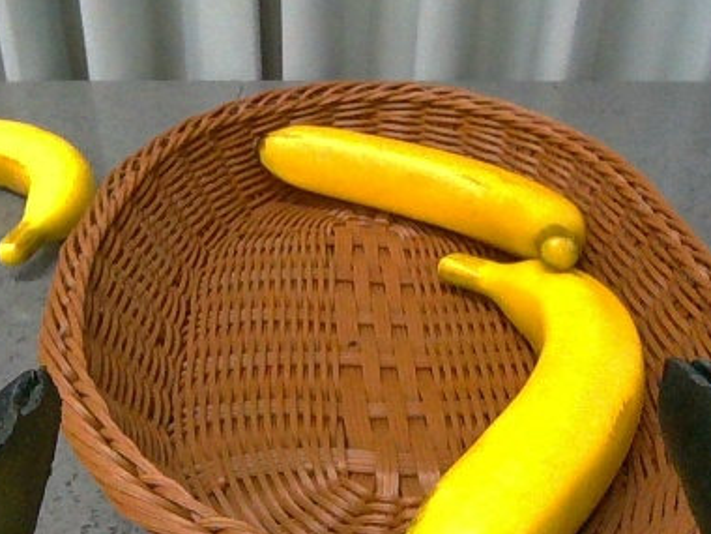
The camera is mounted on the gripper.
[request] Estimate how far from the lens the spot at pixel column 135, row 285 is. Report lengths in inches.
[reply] Approximately 12.7 in.
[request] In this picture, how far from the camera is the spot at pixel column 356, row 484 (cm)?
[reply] It's 27.3 cm away.
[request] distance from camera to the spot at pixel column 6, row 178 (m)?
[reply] Somewhere near 0.443 m.
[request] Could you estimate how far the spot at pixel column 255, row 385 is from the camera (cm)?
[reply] About 30.9 cm from the camera.
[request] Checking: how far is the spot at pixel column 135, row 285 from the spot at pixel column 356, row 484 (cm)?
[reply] They're about 12.8 cm apart.
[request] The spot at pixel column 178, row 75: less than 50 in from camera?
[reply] yep
